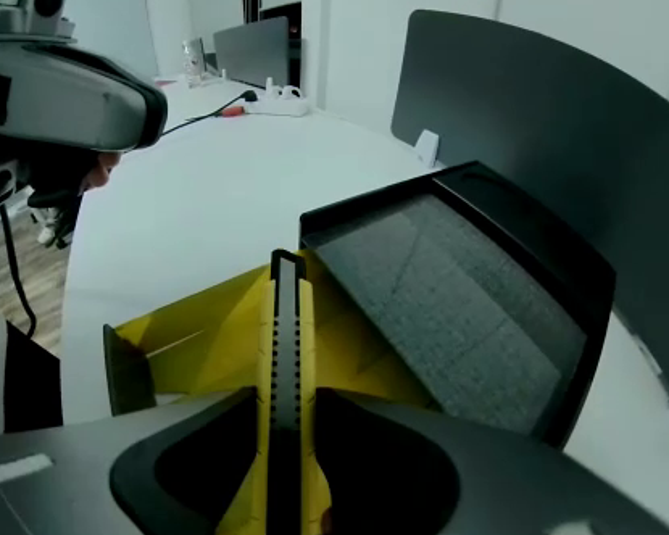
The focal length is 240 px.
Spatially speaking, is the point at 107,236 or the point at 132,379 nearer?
the point at 132,379

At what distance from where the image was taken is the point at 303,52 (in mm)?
613

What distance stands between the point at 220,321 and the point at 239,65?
117.0cm

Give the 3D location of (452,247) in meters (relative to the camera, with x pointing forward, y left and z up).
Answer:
(0.189, -0.093, 0.016)

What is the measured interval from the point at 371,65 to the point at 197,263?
0.635 metres

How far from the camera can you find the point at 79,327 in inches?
5.83

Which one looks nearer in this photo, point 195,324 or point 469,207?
point 195,324

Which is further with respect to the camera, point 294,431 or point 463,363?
point 463,363

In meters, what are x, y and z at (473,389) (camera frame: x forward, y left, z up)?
(0.119, -0.077, -0.064)

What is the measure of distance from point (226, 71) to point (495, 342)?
4.786 ft

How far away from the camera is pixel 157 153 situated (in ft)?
1.240

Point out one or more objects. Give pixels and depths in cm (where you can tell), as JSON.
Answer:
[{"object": "dark grey divider panel", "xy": [573, 137]}, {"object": "yellow box", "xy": [191, 327], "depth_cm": 16.2}, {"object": "knife", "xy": [281, 395], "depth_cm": 11.1}]

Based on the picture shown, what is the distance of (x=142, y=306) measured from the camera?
17.7cm

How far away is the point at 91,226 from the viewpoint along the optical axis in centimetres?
23.2

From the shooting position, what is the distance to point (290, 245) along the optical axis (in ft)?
0.820

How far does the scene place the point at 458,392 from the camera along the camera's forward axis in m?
0.117

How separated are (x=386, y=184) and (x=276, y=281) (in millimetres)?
280

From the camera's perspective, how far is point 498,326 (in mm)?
147
